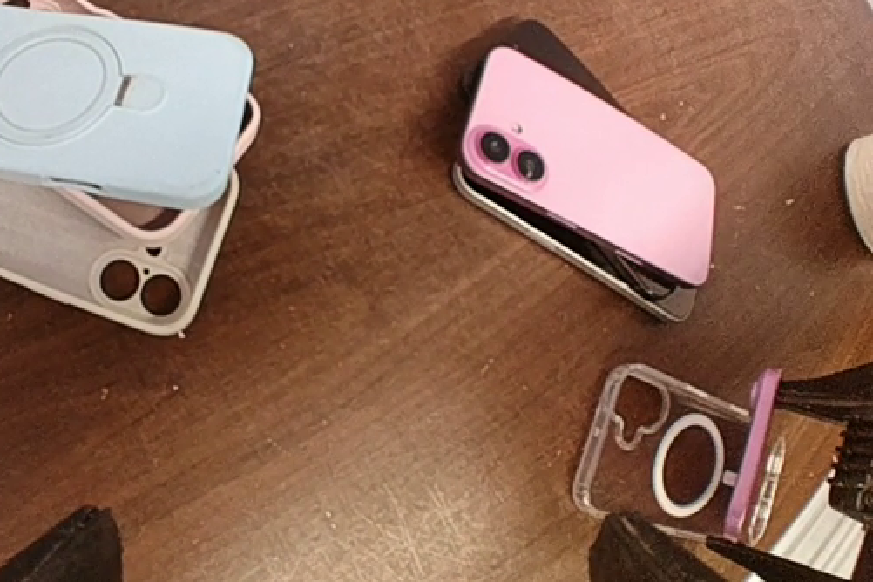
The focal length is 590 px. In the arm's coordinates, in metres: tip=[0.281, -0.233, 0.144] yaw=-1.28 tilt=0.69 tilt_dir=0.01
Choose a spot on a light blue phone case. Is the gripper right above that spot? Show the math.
Light blue phone case: at (105, 107)
Going straight down, the gripper lands at: (280, 459)
Error right in the image ~ -0.072 m
Error up in the image ~ 0.123 m
Image right, in the arm's axes = (cos(yaw), sin(yaw)) = (cos(-1.28), sin(-1.28)) = (0.287, -0.958)
Image up, in the arm's axes = (-sin(yaw), cos(yaw)) = (0.958, 0.287)
Move = error right * image right + error up * image up = -0.072 * (0.287, -0.958) + 0.123 * (0.958, 0.287) = (0.097, 0.104) m
Target = tip + move = (0.281, -0.233) + (0.097, 0.104) = (0.378, -0.129) m
Distance to move = sqrt(0.097**2 + 0.104**2) = 0.142 m
Lined up (within 0.02 m)? 0.142 >= 0.02, so no
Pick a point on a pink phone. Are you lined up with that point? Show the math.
Pink phone: at (548, 143)
Going straight down, the gripper lands at: (280, 459)
Error right in the image ~ 0.110 m
Error up in the image ~ 0.133 m
Image right, in the arm's axes = (cos(yaw), sin(yaw)) = (cos(-1.28), sin(-1.28)) = (0.287, -0.958)
Image up, in the arm's axes = (-sin(yaw), cos(yaw)) = (0.958, 0.287)
Move = error right * image right + error up * image up = 0.110 * (0.287, -0.958) + 0.133 * (0.958, 0.287) = (0.159, -0.067) m
Target = tip + move = (0.281, -0.233) + (0.159, -0.067) = (0.440, -0.300) m
Distance to move = sqrt(0.159**2 + (-0.067)**2) = 0.173 m
Lined up (within 0.02 m)? 0.173 >= 0.02, so no
